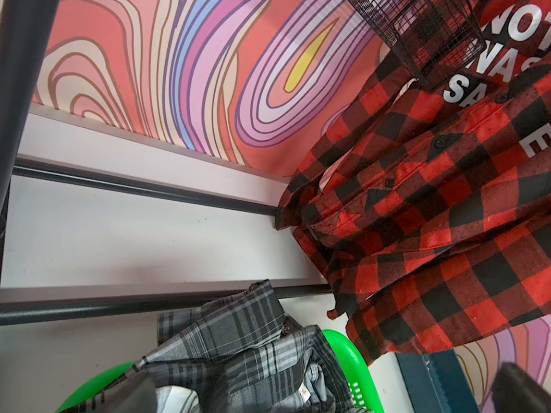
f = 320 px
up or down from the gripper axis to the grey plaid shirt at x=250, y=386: down
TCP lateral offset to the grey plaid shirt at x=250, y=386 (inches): left by 2.2
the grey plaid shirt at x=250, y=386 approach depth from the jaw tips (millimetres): 130
